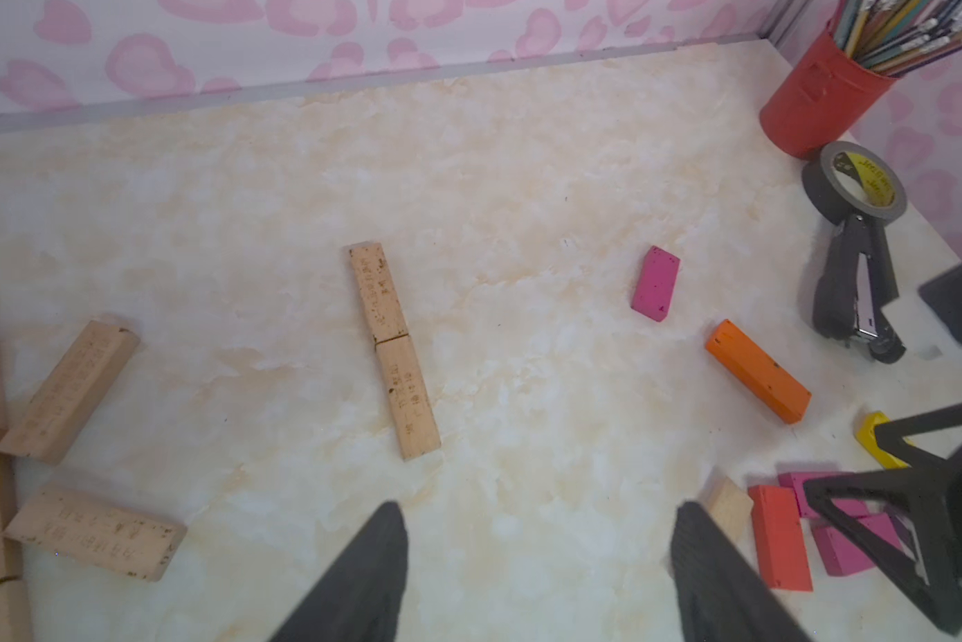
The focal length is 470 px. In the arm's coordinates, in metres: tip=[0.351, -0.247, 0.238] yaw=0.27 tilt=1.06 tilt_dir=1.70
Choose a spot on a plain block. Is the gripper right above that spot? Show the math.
Plain block: at (76, 386)
Where the gripper would land: (448, 564)
Error right in the image ≈ -0.225 m
Error up in the image ≈ 0.083 m
Image right, in the arm's axes = (cos(yaw), sin(yaw)) = (cos(0.27), sin(0.27)) = (0.964, 0.267)
Image up, in the arm's axes = (-sin(yaw), cos(yaw)) = (-0.267, 0.964)
Move = error right × image right + error up × image up = -0.225 × (0.964, 0.267) + 0.083 × (-0.267, 0.964) = (-0.239, 0.020) m
New position = tip + move = (0.351, -0.247) + (-0.239, 0.020) = (0.112, -0.227) m
Distance to move = √((-0.239)² + 0.020²) = 0.240 m
Lined up (within 0.02 m)? 0.240 ≥ 0.02, so no
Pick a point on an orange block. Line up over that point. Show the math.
Orange block: at (777, 388)
Where the gripper would land: (448, 564)
Error right in the image ≈ 0.255 m
Error up in the image ≈ 0.114 m
Image right, in the arm's axes = (cos(yaw), sin(yaw)) = (cos(0.27), sin(0.27)) = (0.964, 0.267)
Image up, in the arm's axes = (-sin(yaw), cos(yaw)) = (-0.267, 0.964)
Move = error right × image right + error up × image up = 0.255 × (0.964, 0.267) + 0.114 × (-0.267, 0.964) = (0.215, 0.178) m
New position = tip + move = (0.351, -0.247) + (0.215, 0.178) = (0.566, -0.069) m
Distance to move = √(0.215² + 0.178²) = 0.279 m
Lined up already (within 0.02 m)? 0.279 ≥ 0.02, so no
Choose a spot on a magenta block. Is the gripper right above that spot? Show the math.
Magenta block: at (657, 278)
Where the gripper would land: (448, 564)
Error right in the image ≈ 0.161 m
Error up in the image ≈ 0.199 m
Image right, in the arm's axes = (cos(yaw), sin(yaw)) = (cos(0.27), sin(0.27)) = (0.964, 0.267)
Image up, in the arm's axes = (-sin(yaw), cos(yaw)) = (-0.267, 0.964)
Move = error right × image right + error up × image up = 0.161 × (0.964, 0.267) + 0.199 × (-0.267, 0.964) = (0.102, 0.235) m
New position = tip + move = (0.351, -0.247) + (0.102, 0.235) = (0.453, -0.012) m
Distance to move = √(0.102² + 0.235²) = 0.256 m
Lined up (within 0.02 m)? 0.256 ≥ 0.02, so no
